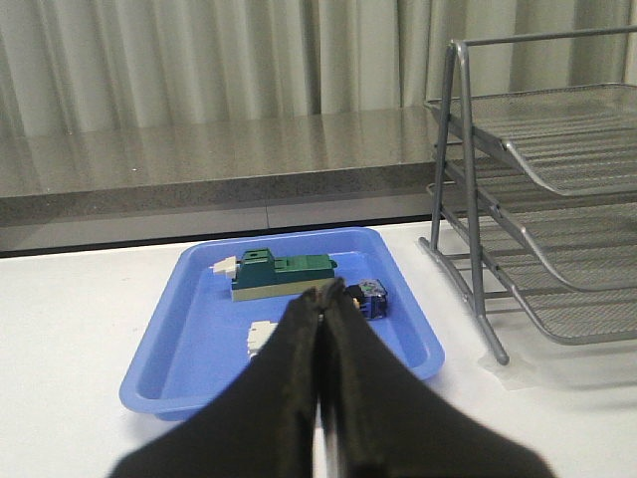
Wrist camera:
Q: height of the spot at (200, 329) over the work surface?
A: Its height is 0.0 in.
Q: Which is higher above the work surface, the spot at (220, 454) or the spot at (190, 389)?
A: The spot at (220, 454) is higher.
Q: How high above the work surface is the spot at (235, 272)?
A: It's 1.4 in up.
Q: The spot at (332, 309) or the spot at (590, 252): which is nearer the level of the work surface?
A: The spot at (590, 252) is lower.
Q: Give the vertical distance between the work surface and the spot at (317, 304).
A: Its height is 8.8 in.
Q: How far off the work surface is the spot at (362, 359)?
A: It's 9.0 in up.
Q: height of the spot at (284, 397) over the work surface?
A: Its height is 9.1 in.
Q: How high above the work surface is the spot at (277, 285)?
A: Its height is 0.6 in.
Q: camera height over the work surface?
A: The camera is at 11.1 in.
